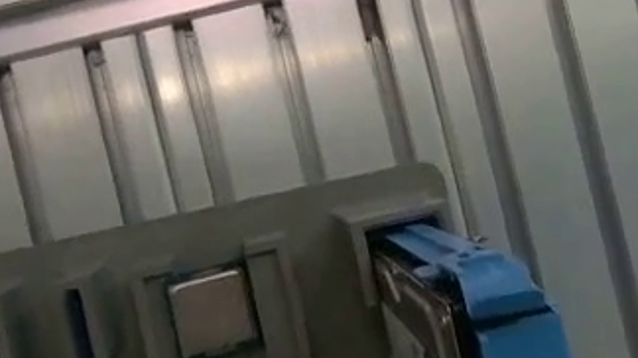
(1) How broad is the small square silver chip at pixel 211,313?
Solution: 3.2cm.
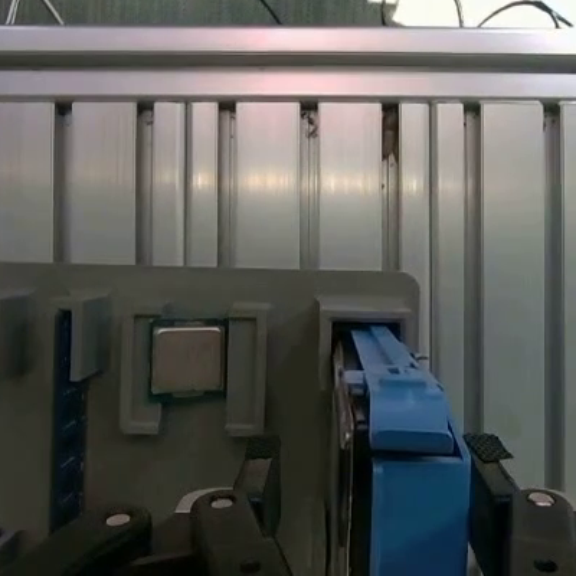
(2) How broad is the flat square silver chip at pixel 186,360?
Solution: 3.2cm.
